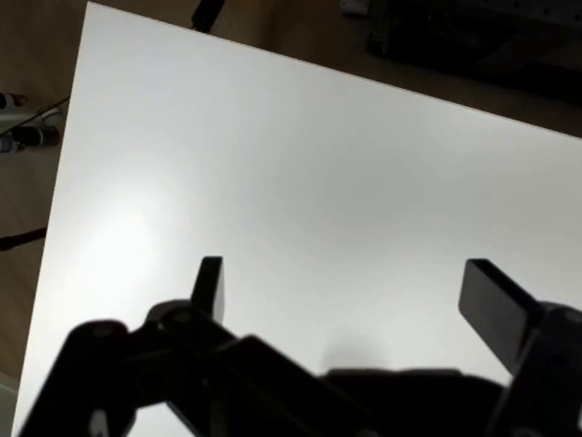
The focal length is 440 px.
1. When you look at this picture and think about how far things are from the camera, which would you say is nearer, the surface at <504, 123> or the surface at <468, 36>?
the surface at <504, 123>
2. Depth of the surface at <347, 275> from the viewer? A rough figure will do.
604 mm
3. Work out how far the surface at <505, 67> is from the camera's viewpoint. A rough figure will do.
1009 mm
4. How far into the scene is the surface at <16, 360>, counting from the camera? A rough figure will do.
1701 mm
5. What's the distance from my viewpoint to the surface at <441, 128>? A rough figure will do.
550 mm
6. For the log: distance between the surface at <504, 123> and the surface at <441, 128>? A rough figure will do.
69 mm
